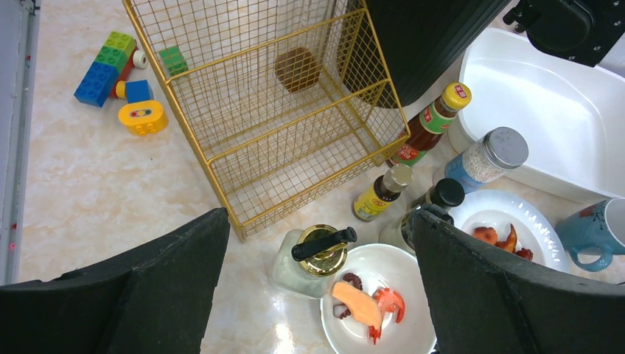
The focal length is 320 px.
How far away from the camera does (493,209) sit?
0.510 m

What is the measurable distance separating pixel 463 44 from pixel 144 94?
1.564 ft

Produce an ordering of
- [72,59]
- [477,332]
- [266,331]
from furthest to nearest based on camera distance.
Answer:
[72,59], [266,331], [477,332]

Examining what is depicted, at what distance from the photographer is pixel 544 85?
2.150 feet

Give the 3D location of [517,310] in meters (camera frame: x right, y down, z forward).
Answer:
(0.044, 0.030, 0.070)

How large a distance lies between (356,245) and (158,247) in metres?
0.412

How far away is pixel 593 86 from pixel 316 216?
0.618 m

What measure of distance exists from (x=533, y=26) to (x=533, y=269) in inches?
10.17

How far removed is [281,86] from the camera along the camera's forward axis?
1.863ft

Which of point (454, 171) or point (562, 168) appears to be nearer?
point (454, 171)

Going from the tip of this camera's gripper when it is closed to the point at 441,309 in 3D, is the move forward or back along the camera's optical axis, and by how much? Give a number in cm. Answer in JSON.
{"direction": "back", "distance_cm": 3.5}

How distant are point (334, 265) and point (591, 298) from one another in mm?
172

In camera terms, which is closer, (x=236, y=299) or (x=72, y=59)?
(x=236, y=299)

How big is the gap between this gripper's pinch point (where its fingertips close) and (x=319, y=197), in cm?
35.5

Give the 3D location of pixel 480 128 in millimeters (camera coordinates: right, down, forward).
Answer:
(310, -92, 601)

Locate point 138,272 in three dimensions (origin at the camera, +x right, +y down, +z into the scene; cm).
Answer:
(-4.4, 2.3, 7.8)

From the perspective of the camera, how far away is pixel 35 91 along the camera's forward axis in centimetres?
49.2

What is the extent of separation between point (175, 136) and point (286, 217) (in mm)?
218

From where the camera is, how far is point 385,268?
44.9 cm

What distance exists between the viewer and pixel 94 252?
1.394ft

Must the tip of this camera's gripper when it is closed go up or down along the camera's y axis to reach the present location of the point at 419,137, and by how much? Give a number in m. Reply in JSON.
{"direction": "up", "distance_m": 0.075}

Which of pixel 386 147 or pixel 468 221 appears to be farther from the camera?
pixel 468 221

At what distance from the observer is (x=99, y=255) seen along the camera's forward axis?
1.393 feet

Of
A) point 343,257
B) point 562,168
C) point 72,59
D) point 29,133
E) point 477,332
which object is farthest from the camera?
point 562,168

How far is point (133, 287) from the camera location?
7.5 cm

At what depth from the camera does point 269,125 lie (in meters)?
0.534

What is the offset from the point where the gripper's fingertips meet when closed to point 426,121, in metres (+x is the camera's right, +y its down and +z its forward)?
(0.144, -0.094, 0.274)
